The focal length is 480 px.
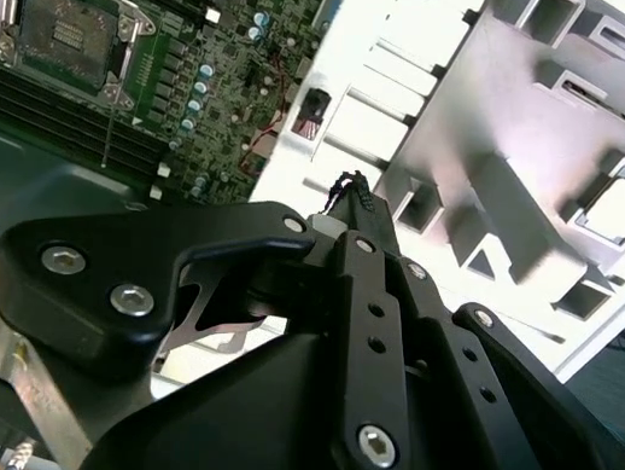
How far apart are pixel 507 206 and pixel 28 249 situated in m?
0.29

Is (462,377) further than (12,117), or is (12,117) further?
(12,117)

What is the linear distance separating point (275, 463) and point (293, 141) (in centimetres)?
14.6

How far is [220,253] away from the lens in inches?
3.88

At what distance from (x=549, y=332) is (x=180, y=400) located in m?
0.47

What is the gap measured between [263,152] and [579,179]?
24.5cm

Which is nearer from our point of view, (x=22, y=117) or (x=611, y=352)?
(x=22, y=117)

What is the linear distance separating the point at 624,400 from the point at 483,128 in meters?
1.75

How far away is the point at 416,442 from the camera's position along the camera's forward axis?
3.06 inches

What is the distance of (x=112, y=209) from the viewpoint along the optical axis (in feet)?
1.15

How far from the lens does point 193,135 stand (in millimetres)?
351

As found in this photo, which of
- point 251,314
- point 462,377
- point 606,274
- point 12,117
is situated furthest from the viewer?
point 606,274

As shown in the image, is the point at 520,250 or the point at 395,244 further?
the point at 520,250

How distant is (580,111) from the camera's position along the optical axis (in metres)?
0.34

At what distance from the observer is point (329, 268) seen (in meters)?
0.12

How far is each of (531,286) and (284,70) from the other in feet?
0.67

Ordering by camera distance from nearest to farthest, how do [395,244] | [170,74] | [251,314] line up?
[251,314]
[395,244]
[170,74]

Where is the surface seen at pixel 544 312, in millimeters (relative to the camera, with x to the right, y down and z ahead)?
(219, 73, 443)

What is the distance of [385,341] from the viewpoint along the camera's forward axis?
8.8 centimetres

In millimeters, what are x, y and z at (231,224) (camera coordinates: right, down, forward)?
(-18, -2, 107)

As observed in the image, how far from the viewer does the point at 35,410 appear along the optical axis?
0.251 ft

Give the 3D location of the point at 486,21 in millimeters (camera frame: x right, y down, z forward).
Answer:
(116, -142, 315)

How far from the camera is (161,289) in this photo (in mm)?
81
